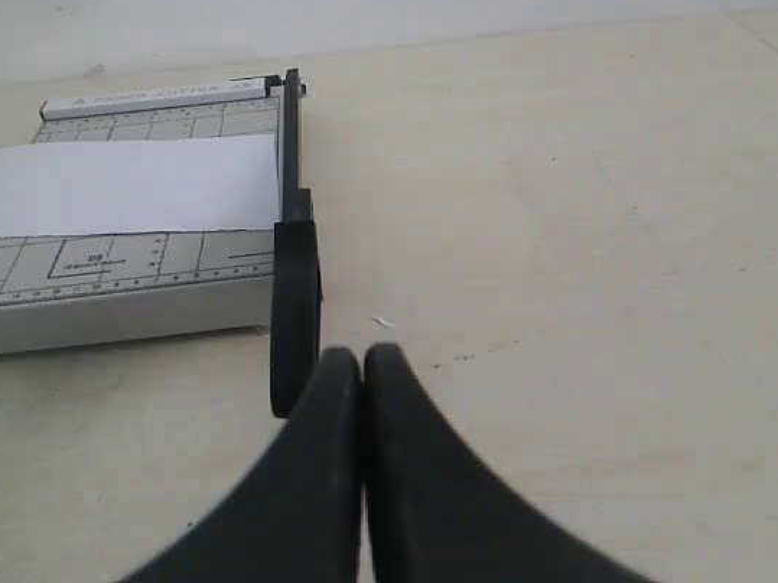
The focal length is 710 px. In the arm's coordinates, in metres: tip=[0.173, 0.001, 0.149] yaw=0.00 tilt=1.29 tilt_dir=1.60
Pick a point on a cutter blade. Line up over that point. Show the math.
Cutter blade: pixel (292, 251)
Spot straight below the gripper: below the image
Gap right in the image ≈ -0.038 m
Gap up in the image ≈ 0.176 m
Image right, in the arm's axes = (cos(yaw), sin(yaw)) = (cos(0.00), sin(0.00)) = (1.000, 0.000)
Image up, in the arm's axes = (-sin(yaw), cos(yaw)) = (0.000, 1.000)
Move = gap right × image right + gap up × image up = -0.038 × (1.000, 0.000) + 0.176 × (0.000, 1.000) = (-0.038, 0.176) m
Target = tip + move = (0.173, 0.001) + (-0.038, 0.176) = (0.135, 0.177) m
Length of the move = √((-0.038)² + 0.176²) = 0.180 m
Already lined up (within 0.02 m)? 0.180 ≥ 0.02, so no
